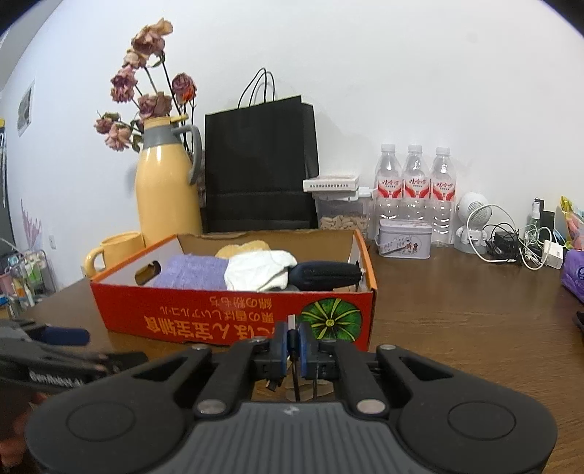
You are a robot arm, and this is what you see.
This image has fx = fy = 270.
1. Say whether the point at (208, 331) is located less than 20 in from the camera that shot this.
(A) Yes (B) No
(A) Yes
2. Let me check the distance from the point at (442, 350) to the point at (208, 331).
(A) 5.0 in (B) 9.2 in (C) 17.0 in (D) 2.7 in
(B) 9.2 in
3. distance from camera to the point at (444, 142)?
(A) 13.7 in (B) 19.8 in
(B) 19.8 in
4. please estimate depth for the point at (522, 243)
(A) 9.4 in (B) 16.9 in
(B) 16.9 in
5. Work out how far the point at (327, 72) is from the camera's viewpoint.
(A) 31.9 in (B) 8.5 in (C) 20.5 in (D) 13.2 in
(C) 20.5 in
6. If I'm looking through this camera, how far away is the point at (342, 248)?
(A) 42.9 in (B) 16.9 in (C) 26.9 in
(B) 16.9 in
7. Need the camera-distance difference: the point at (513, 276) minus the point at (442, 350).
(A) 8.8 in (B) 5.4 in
(B) 5.4 in
